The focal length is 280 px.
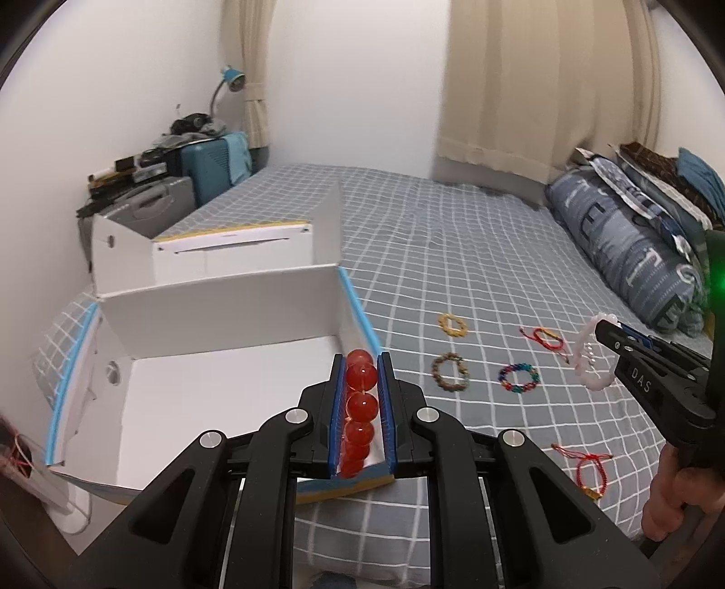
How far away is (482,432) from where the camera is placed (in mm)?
291

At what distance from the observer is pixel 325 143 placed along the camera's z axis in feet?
3.968

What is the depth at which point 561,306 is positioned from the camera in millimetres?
542

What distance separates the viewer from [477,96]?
0.868 m

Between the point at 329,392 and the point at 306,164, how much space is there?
1376 mm

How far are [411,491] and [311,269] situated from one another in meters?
0.274

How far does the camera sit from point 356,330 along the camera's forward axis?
0.291 metres

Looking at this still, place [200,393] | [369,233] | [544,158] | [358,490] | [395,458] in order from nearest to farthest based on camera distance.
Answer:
[395,458], [358,490], [200,393], [369,233], [544,158]

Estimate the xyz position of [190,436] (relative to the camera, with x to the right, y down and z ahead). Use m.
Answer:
(-0.199, 0.162, 0.251)

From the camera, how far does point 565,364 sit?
38.1 centimetres

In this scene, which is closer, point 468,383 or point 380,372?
point 380,372

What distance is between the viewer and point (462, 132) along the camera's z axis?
978 mm

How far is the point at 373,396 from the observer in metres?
0.120

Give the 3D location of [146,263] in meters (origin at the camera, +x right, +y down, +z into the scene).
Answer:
(-0.412, -0.067, 0.417)

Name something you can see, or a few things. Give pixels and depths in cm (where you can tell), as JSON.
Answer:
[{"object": "red bead bracelet", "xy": [360, 407]}, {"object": "open white box", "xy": [204, 376], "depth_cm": 32.3}]

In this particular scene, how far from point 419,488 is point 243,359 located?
27.7cm

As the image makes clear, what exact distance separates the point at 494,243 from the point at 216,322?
0.825 m

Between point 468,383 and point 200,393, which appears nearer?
point 200,393
